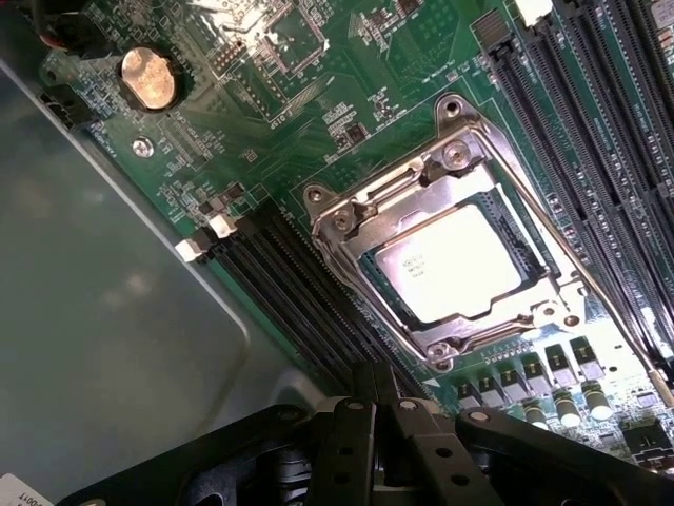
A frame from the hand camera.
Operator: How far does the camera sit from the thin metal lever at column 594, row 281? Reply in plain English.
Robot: From the lens, the thin metal lever at column 594, row 281 is about 147 millimeters away.
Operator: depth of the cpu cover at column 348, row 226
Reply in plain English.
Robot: The distance from the camera to the cpu cover at column 348, row 226 comes out to 152 millimeters.
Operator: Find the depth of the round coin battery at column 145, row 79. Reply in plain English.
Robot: From the lens, the round coin battery at column 145, row 79 is about 140 millimeters away.
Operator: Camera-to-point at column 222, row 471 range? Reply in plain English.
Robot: The estimated depth of the point at column 222, row 471 from the camera is 81 millimeters.
